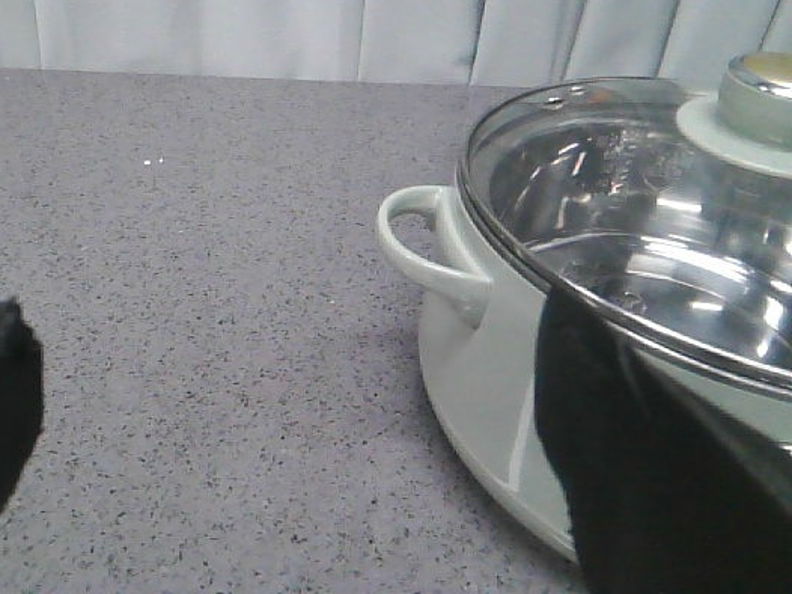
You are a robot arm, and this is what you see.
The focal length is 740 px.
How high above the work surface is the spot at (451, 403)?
around 0.050 metres

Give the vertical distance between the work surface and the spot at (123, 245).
around 0.000 metres

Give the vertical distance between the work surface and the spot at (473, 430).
around 0.051 metres

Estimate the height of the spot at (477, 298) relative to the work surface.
around 0.114 metres

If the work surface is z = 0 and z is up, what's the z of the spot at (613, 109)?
around 0.135 metres

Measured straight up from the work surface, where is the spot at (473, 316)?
around 0.102 metres

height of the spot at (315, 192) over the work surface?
around 0.000 metres

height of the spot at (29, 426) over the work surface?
around 0.225 metres

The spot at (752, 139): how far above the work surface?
around 0.174 metres

